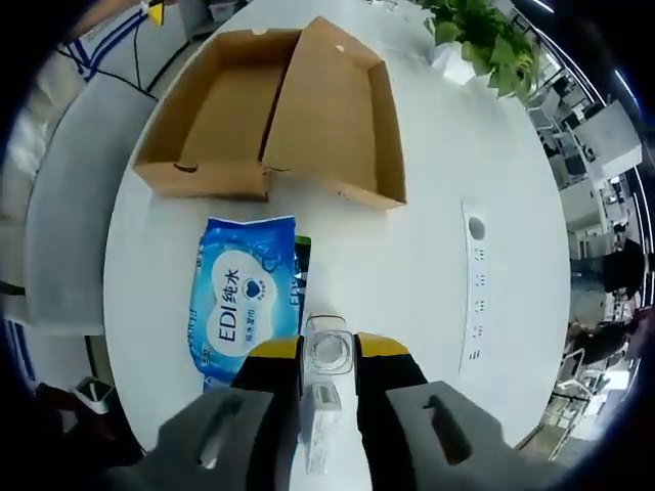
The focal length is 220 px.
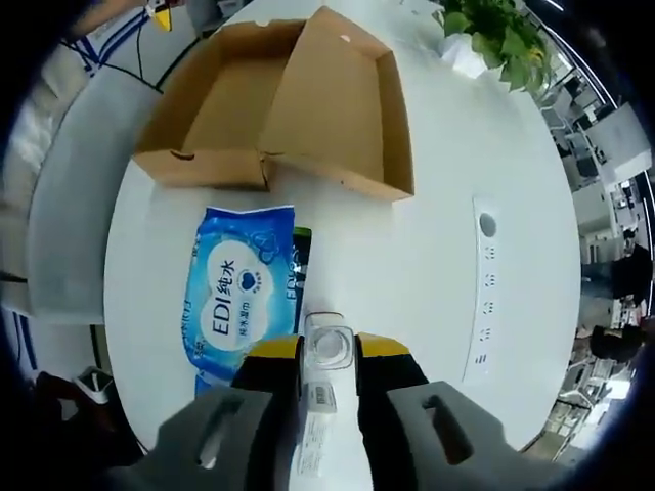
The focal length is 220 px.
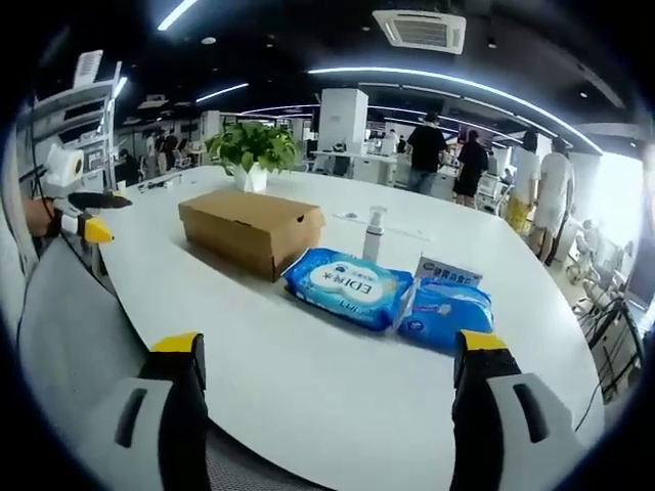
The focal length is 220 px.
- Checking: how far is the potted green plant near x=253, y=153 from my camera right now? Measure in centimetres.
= 73.6
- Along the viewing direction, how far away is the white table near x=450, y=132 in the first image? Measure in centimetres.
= 33.5
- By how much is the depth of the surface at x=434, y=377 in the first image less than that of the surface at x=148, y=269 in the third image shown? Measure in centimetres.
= 8.3
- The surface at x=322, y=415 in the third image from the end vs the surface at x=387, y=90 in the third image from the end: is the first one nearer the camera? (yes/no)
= Yes
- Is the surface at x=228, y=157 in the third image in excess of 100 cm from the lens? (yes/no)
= No
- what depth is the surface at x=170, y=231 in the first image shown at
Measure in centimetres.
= 22.6
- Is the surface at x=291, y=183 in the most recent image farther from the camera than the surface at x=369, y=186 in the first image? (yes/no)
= Yes
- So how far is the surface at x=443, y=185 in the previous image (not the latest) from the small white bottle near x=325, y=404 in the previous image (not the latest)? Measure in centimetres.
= 31.1
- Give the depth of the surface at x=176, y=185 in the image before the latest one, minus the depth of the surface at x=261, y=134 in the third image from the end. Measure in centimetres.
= -4.3
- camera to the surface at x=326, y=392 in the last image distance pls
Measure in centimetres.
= 18.4
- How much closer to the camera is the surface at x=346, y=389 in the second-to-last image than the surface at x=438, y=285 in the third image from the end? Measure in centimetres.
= 5.4
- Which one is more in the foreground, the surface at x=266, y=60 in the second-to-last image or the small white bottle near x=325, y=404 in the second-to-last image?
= small white bottle near x=325, y=404 in the second-to-last image
